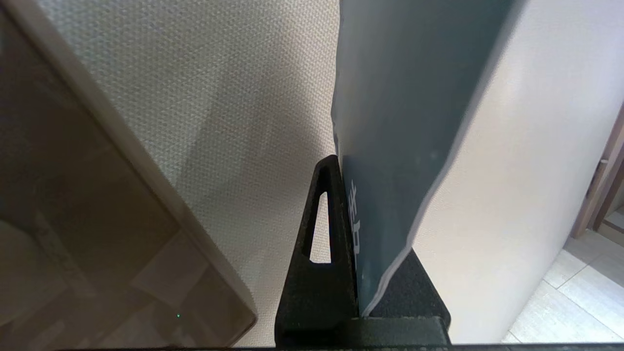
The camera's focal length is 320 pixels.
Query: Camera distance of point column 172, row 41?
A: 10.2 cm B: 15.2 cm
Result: A
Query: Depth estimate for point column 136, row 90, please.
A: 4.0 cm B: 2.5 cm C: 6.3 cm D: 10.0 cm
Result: D
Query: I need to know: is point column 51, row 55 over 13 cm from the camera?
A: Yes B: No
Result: B
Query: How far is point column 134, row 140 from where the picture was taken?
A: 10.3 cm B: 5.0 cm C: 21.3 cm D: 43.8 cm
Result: A
